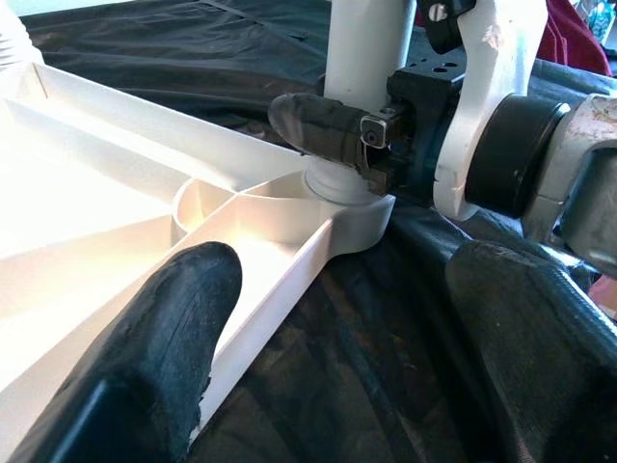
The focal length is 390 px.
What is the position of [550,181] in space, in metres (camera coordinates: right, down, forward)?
(0.076, -0.016, 0.125)

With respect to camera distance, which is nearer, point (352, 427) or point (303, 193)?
point (352, 427)

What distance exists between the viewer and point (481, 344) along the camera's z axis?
84 mm

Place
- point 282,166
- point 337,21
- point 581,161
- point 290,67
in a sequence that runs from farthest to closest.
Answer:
1. point 290,67
2. point 282,166
3. point 337,21
4. point 581,161

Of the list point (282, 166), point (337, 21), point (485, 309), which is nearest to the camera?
point (485, 309)

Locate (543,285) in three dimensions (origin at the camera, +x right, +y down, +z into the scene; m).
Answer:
(0.041, 0.010, 0.070)

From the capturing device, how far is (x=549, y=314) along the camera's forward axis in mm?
66

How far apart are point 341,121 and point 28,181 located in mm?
214

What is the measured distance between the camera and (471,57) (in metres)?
0.129

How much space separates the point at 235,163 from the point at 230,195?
59 millimetres

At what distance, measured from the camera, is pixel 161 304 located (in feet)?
0.219

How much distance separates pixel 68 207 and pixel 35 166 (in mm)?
59

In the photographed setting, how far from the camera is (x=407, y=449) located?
14.9 cm

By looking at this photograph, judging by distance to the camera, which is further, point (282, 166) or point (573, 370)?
point (282, 166)

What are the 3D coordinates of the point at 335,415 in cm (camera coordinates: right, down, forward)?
(1.0, 7.3, 15.6)

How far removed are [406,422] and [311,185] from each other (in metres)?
0.122

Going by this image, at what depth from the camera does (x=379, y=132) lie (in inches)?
5.76

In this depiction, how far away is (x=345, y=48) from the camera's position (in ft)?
0.556

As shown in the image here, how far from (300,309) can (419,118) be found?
0.107 m

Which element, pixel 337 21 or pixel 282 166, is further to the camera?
pixel 282 166

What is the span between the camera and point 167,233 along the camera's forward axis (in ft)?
0.657

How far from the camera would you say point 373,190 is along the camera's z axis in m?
0.172
